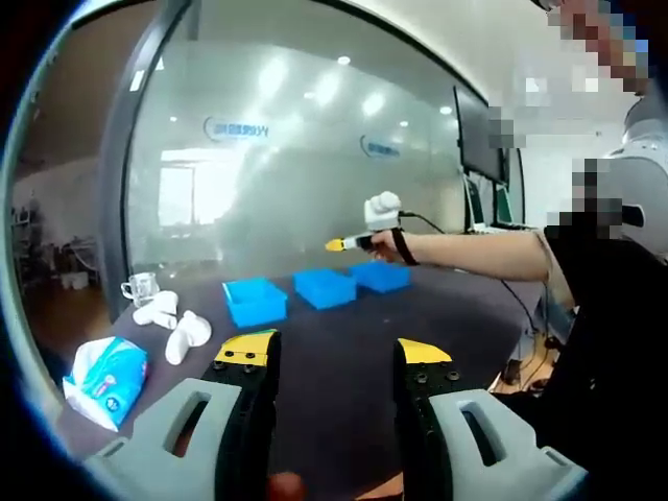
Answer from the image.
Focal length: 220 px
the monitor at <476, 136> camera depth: 31 inches
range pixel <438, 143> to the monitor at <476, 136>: 18 inches
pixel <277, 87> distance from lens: 27 inches
